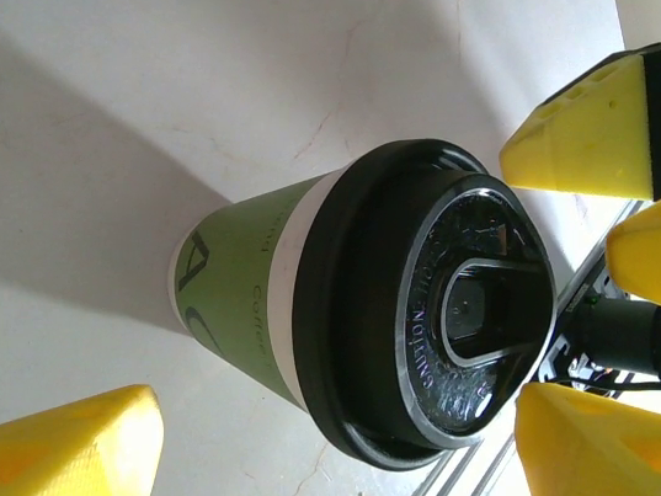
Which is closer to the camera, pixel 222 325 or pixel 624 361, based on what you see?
pixel 222 325

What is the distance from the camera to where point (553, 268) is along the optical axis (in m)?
0.418

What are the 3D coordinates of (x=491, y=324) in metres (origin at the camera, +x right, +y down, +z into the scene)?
(0.047, 0.022, 0.141)

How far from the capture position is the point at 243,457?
22.5cm

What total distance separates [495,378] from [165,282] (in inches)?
5.26

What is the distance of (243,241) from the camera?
0.472ft

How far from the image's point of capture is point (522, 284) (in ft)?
0.468

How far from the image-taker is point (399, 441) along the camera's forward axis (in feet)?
0.404

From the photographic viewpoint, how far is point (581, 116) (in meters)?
0.184

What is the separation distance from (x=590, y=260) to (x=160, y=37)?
43.1cm

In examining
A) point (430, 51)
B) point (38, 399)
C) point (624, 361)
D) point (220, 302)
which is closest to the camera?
point (220, 302)

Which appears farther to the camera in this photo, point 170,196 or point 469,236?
point 170,196

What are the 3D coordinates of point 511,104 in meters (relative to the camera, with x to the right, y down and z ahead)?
(0.142, -0.113, 0.374)

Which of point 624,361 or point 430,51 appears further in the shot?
point 624,361

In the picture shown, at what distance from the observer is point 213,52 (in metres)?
0.213

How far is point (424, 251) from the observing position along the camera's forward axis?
109 mm

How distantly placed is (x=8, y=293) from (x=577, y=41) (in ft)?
1.637

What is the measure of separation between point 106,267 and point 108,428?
4.84 inches

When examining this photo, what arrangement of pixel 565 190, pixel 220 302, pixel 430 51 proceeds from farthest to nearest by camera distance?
pixel 430 51, pixel 565 190, pixel 220 302

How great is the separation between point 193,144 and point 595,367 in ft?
1.330

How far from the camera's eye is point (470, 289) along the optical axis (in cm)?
13.1

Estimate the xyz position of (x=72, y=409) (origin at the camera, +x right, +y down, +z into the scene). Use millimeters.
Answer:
(-44, 27, 82)
